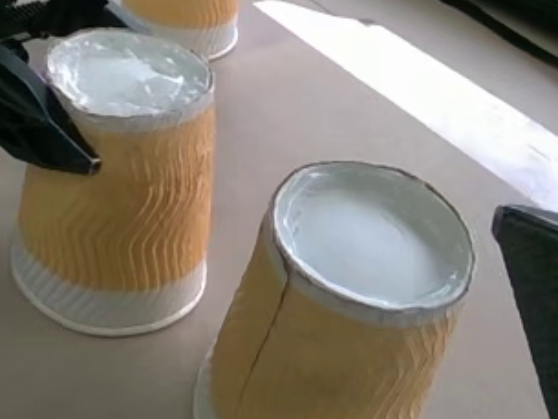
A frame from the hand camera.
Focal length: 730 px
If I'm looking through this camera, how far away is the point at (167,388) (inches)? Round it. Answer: 9
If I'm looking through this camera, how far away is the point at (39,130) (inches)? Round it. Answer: 8
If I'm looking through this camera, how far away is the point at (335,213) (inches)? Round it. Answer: 8
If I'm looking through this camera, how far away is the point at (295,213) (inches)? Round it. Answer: 8
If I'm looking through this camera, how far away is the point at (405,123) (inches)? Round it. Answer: 15
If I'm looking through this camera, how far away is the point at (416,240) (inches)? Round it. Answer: 8
